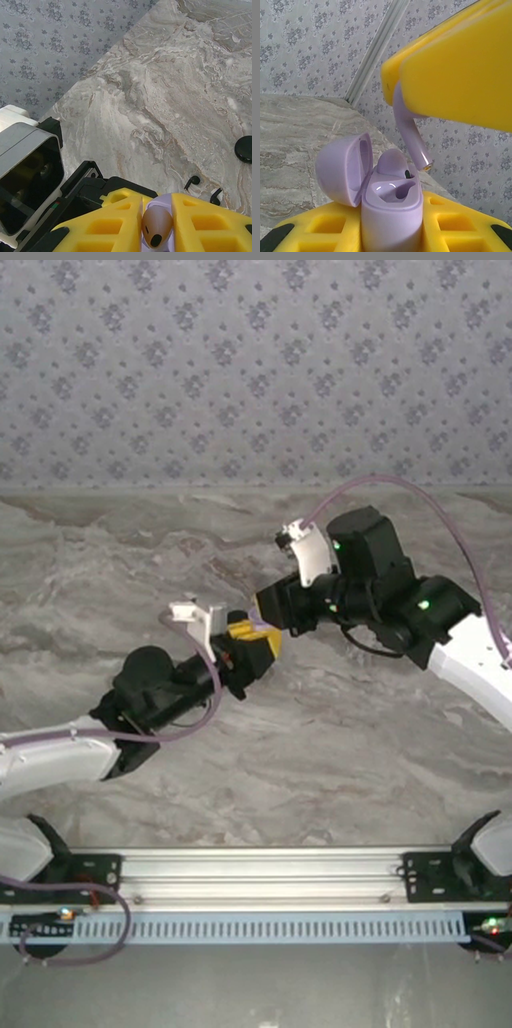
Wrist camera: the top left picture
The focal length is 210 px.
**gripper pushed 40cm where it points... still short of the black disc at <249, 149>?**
No

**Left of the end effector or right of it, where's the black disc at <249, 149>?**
The black disc at <249, 149>? right.

